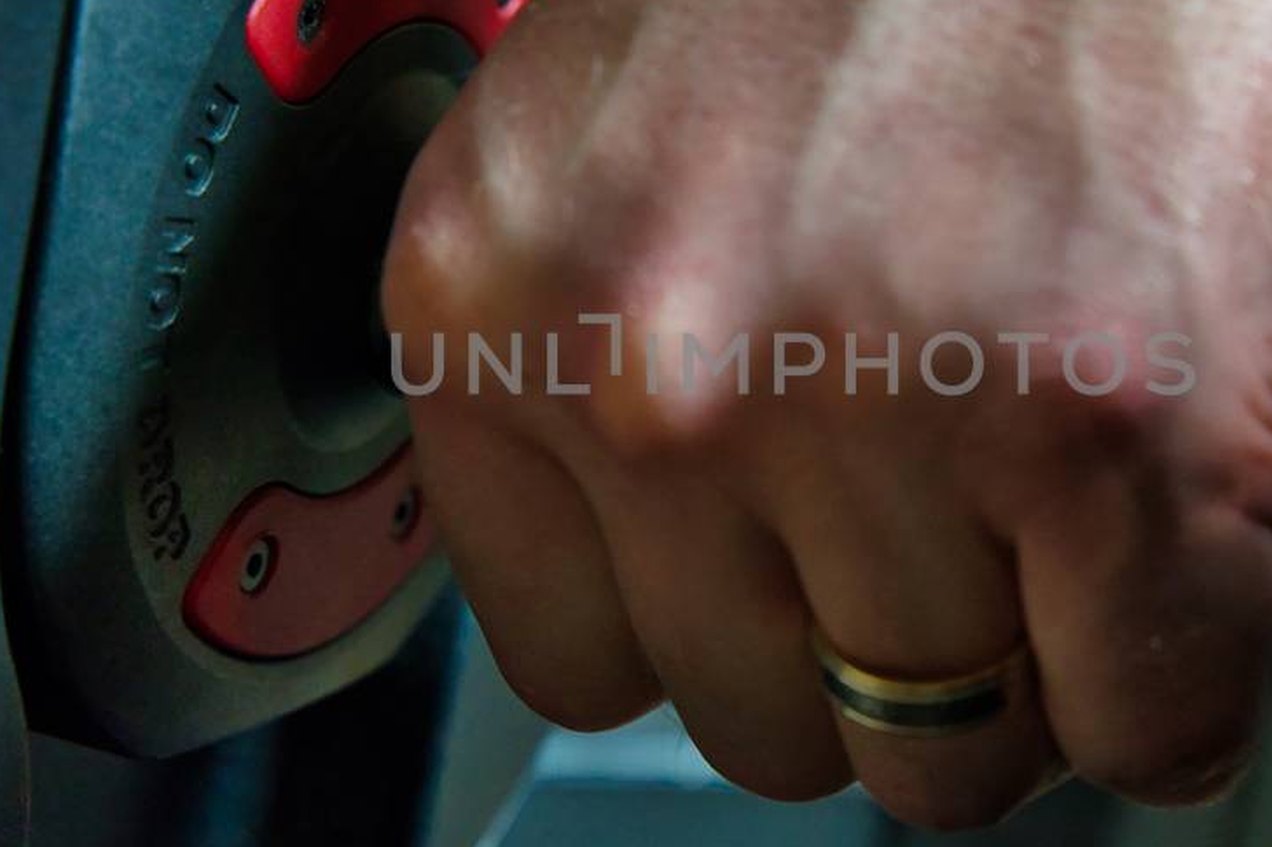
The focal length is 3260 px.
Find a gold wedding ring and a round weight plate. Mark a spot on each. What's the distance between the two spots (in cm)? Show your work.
Gold wedding ring: at (916, 694), depth ≈ 36.2 cm
Round weight plate: at (262, 156), depth ≈ 38.8 cm
Offset across the image ≈ 9.8 cm
Depth offset = 38.8 − 36.2 = 2.6 cm
Straight-line distance = √(offset across the image² + depth offset²) = √(9.8² + 2.6²) = 10.1 cm
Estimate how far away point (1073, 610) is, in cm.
34.4
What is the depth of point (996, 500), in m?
0.341
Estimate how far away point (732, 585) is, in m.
0.363
